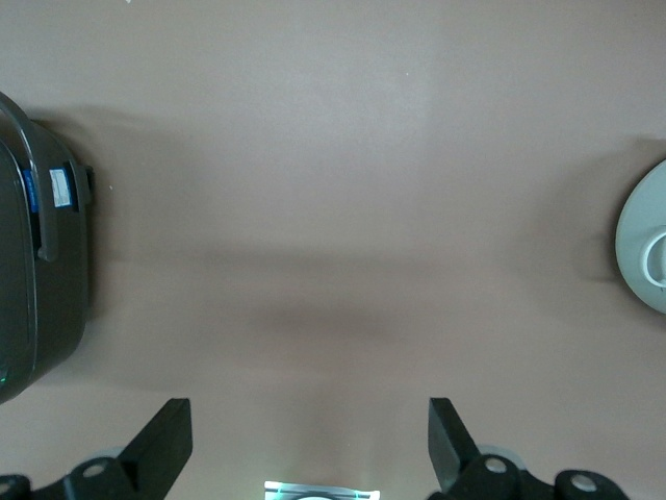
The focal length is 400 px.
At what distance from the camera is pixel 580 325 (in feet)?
2.01

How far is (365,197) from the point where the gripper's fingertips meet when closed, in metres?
0.43

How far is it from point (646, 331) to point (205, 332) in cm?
67.9

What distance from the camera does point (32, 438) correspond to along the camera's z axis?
0.66 metres

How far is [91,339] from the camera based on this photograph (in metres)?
0.62

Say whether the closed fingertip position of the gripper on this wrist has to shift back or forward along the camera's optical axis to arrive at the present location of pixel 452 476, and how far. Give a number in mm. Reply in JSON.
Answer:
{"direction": "back", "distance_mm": 42}

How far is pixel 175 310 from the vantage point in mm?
611

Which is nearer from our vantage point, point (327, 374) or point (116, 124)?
point (116, 124)

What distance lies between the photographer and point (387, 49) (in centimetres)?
52.9

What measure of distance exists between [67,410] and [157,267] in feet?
0.98

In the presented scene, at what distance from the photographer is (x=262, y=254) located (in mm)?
591

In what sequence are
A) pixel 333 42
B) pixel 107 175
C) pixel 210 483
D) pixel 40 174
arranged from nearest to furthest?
1. pixel 40 174
2. pixel 333 42
3. pixel 107 175
4. pixel 210 483

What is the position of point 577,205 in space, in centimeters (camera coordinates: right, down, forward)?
(34.5, -7.0, 57.3)

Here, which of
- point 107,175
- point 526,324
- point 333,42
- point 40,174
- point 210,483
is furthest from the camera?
point 210,483

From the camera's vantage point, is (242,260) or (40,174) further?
(242,260)

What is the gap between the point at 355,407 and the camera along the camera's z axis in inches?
25.42

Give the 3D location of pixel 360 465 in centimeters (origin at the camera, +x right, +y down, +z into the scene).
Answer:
(4.1, 35.1, 66.9)

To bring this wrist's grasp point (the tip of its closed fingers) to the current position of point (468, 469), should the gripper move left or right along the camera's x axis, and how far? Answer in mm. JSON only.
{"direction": "right", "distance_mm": 46}

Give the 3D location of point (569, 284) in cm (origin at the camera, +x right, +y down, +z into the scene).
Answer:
(34.9, 4.5, 59.9)

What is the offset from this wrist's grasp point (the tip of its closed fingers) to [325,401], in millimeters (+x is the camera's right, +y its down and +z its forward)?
(-7, 173, 479)

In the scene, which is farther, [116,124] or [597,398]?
[597,398]

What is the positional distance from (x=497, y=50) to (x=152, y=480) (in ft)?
1.95

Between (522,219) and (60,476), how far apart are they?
0.86m

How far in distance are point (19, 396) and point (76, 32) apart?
22.03 inches

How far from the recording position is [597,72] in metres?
0.53

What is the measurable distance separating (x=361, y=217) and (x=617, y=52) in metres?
0.40

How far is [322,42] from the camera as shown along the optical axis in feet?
1.73
